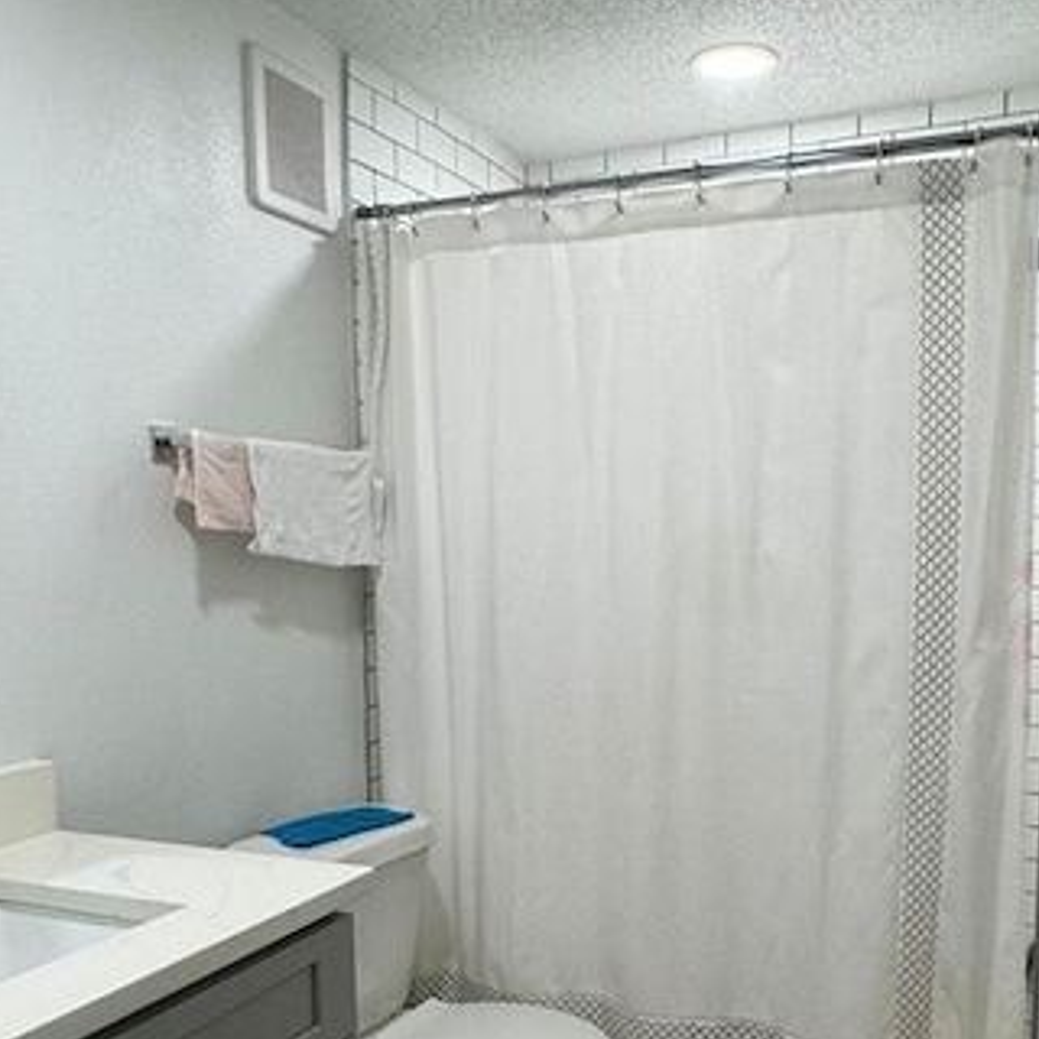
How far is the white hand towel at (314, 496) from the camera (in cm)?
210.9
